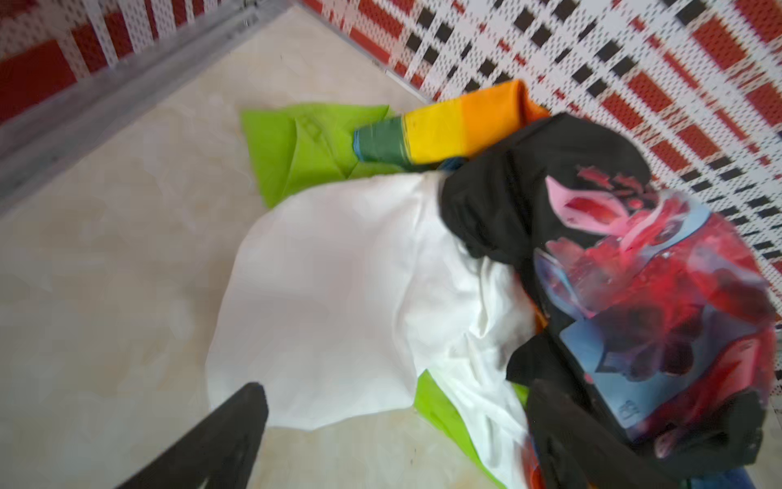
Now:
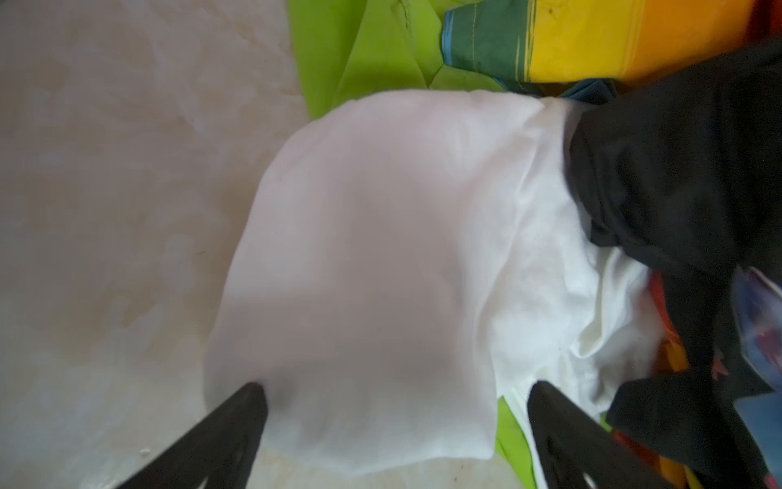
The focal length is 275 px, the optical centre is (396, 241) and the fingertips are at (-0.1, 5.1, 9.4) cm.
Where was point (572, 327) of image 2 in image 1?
[466, 314]
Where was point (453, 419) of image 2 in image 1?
[381, 379]
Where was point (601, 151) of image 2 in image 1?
[454, 199]
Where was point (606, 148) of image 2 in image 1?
[456, 196]
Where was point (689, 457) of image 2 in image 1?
[559, 385]
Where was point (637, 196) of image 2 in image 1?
[480, 221]
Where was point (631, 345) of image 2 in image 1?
[518, 324]
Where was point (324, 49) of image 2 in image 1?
[274, 166]
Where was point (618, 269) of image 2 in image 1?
[488, 271]
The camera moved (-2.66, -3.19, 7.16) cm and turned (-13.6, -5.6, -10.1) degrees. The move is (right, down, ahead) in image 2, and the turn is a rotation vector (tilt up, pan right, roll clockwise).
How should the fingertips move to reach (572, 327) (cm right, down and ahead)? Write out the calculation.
Match in image 1: (466, 314)
Lens distortion: small
Corrected for the turn = (466, 314) rotated by (13.6, 5.6, 10.1) degrees = (484, 262)
Disparity in x = 484 - 572 = -88 px
Pixels from centre = 484 - 396 = 88 px
Depth = (focal length * move right - pixels from centre * move ahead) / disparity = (275 * (-2.66) - 88 * 7.16) / (-88) = (-731.5 - 630.08) / (-88) = -1361.58 / (-88) = 15.5 cm
Right of the camera ~ 9.9 cm
Down from the camera ~ 4.5 cm
Offset = (right, down, depth) - fingertips = (9.9, 4.5, 15.5) - (-0.1, 5.1, 9.4) = (10.0, -0.6, 6.1) cm
Would the fingertips close on that exact spot? no
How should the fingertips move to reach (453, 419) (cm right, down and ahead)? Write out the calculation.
Match in image 1: (381, 379)
Lens distortion: small
Corrected for the turn = (381, 379) rotated by (13.6, 5.6, 10.1) degrees = (392, 303)
Disparity in y = 303 - 419 = -116 px
Pixels from centre = 303 - 241 = 62 px
Depth = (focal length * move down - pixels from centre * move ahead) / disparity = (275 * (-3.19) - 62 * 7.16) / (-116) = (-877.25 - 443.92) / (-116) = -1321.17 / (-116) = 11.4 cm
Right of the camera ~ 2.4 cm
Down from the camera ~ 6.9 cm
Offset = (right, down, depth) - fingertips = (2.4, 6.9, 11.4) - (-0.1, 5.1, 9.4) = (2.5, 1.8, 2.0) cm
Would the fingertips close on that exact spot? no
